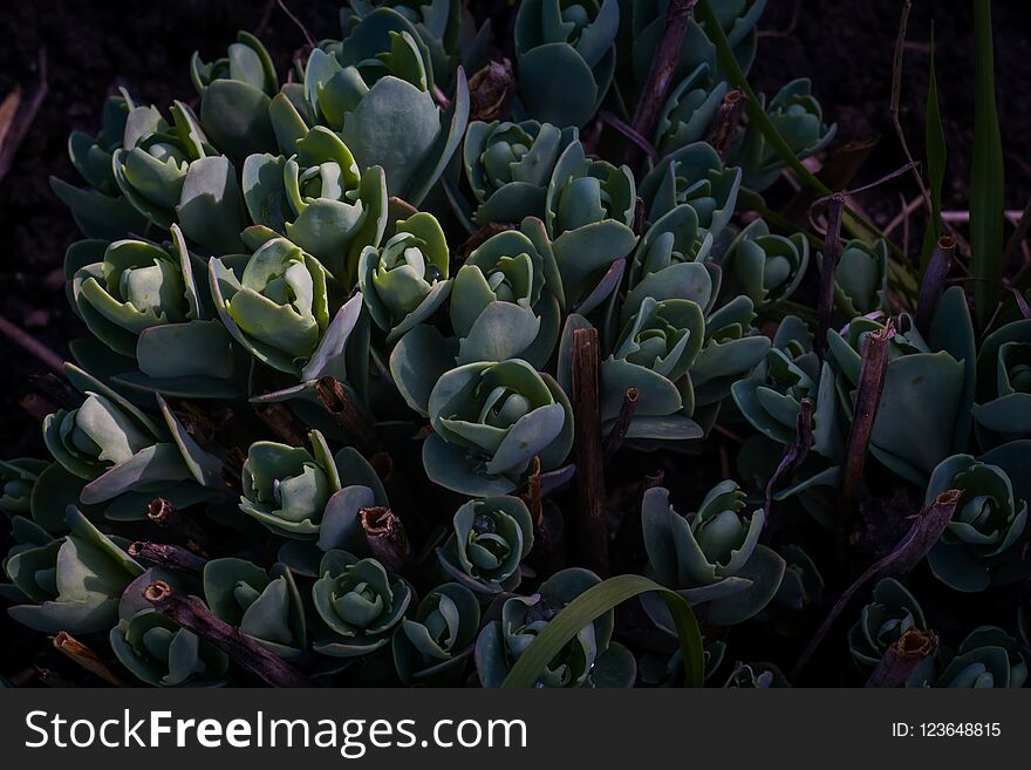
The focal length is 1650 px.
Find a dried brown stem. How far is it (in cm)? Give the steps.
Pixel: (589, 454)
Endpoints: (582, 329), (599, 573)
Apparent size = sqrt((599 - 582)**2 + (573 - 329)**2) = 245 px
Actual size ~ 7.3 cm
Distance = focal length * actual size / apparent size = 1650 * 7.3 / 245 = 49.2 cm
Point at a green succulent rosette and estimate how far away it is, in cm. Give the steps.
Pixel: (381, 103)
Endpoints: (315, 49), (446, 162)
Apparent size = sqrt((446 - 315)**2 + (162 - 49)**2) = 173 px
Actual size ~ 5.3 cm
Distance = focal length * actual size / apparent size = 1650 * 5.3 / 173 = 50.5 cm
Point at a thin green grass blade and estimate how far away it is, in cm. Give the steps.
Pixel: (934, 163)
Endpoints: (922, 278), (932, 27)
Apparent size = sqrt((932 - 922)**2 + (278 - 27)**2) = 251 px
Actual size ~ 8.1 cm
Distance = focal length * actual size / apparent size = 1650 * 8.1 / 251 = 53.2 cm
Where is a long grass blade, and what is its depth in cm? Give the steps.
Pixel: (593, 612)
Endpoints: (516, 661), (694, 614)
Apparent size = sqrt((694 - 516)**2 + (661 - 614)**2) = 184 px
Actual size ~ 5.0 cm
Distance = focal length * actual size / apparent size = 1650 * 5.0 / 184 = 44.8 cm
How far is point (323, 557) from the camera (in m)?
0.475
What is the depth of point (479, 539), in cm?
47.2
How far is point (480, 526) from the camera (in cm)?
47.5
